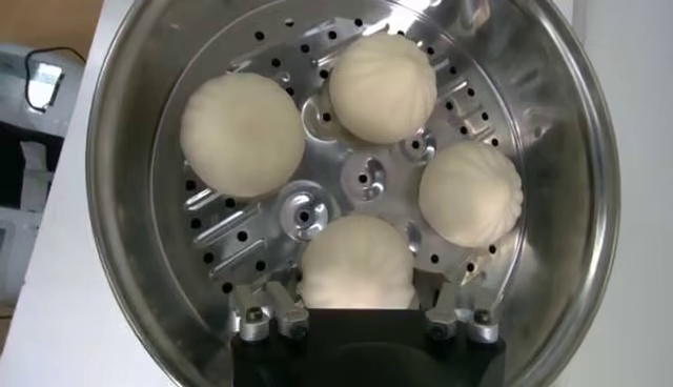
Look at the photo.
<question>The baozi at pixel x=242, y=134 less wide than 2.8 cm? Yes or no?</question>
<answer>no</answer>
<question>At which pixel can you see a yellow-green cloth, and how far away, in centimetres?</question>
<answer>I can't tell, because I don't see any yellow-green cloth.</answer>
